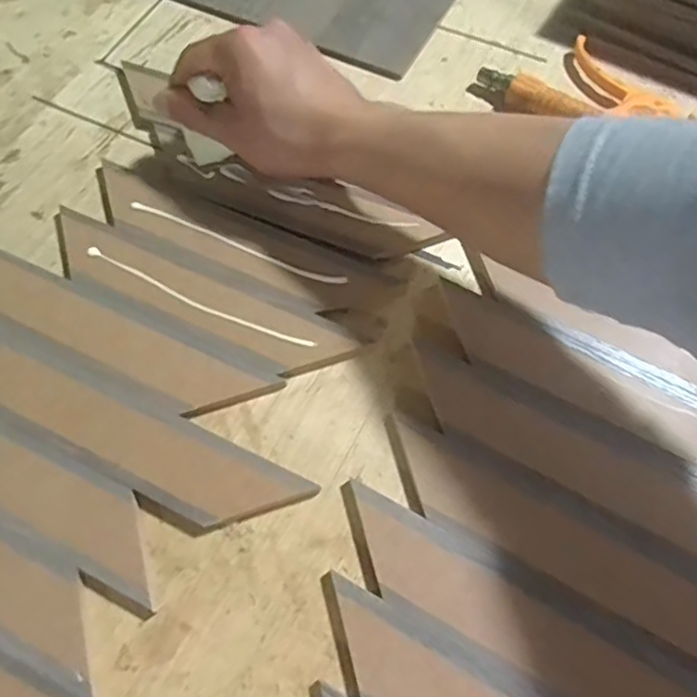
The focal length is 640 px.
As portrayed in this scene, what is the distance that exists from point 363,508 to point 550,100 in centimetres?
31.5

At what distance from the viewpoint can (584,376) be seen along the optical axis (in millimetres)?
360

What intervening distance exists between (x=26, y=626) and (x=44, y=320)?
16.8cm

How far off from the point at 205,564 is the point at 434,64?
39.4 cm

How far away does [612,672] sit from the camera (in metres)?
0.293

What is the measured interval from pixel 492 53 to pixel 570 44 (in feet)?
0.208

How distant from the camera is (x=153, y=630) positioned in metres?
0.314

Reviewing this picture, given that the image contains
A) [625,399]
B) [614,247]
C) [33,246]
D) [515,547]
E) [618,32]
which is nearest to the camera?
[614,247]

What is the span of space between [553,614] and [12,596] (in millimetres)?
263

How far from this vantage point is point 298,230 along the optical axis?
1.332ft

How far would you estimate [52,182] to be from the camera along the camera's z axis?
43.4cm

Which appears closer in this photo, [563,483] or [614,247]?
[614,247]

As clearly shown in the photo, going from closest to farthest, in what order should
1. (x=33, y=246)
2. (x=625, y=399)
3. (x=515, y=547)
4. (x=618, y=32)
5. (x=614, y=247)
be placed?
(x=614, y=247), (x=515, y=547), (x=625, y=399), (x=33, y=246), (x=618, y=32)

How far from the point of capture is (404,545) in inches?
12.64

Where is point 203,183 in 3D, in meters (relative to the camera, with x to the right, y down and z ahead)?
(-0.095, -0.108, 0.419)

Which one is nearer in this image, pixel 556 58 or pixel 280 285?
pixel 280 285

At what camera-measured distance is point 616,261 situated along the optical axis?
0.259 metres

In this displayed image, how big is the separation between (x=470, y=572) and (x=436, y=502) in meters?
0.038

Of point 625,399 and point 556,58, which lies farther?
point 556,58

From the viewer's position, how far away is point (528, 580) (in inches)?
12.24

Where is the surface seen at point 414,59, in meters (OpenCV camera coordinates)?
(0.051, -0.221, 0.489)

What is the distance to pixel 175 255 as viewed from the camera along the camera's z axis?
0.400 m

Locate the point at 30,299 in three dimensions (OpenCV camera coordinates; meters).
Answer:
(-0.192, -0.030, 0.386)
